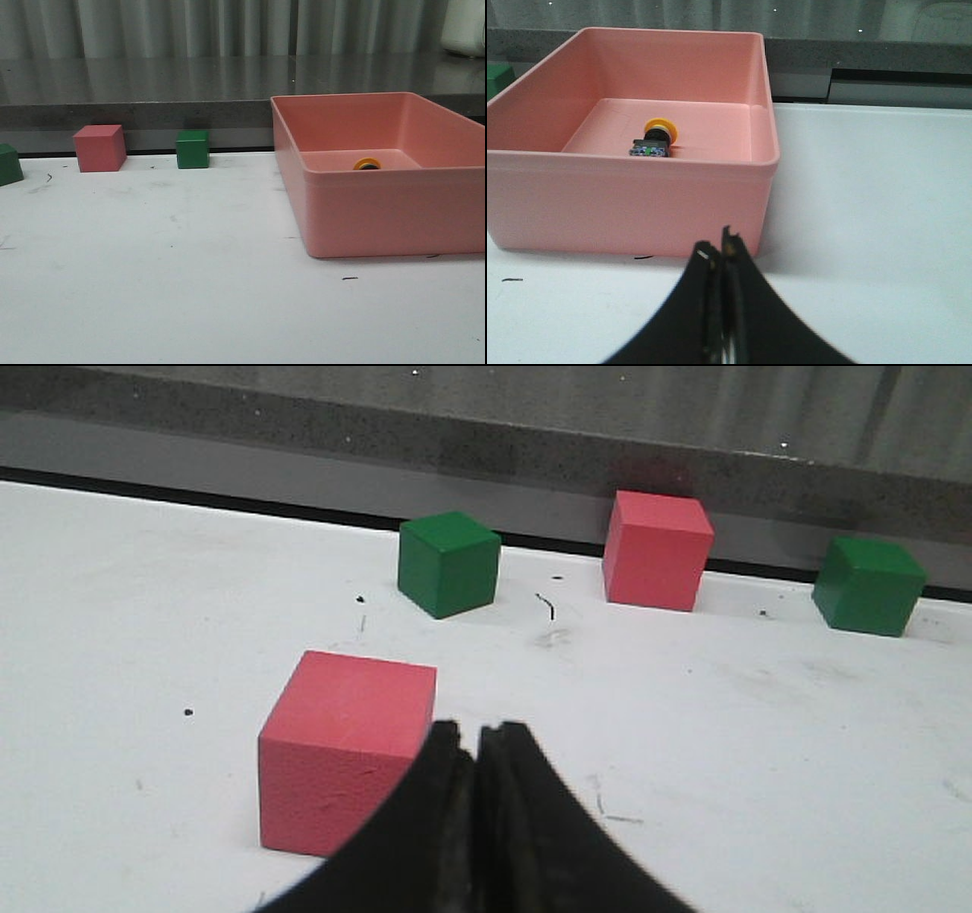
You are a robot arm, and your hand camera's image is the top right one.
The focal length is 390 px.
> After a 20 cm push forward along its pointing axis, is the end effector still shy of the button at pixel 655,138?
yes
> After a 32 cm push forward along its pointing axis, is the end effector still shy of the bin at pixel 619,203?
no
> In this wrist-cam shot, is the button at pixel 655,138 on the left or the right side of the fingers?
left
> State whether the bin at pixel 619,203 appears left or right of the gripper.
left
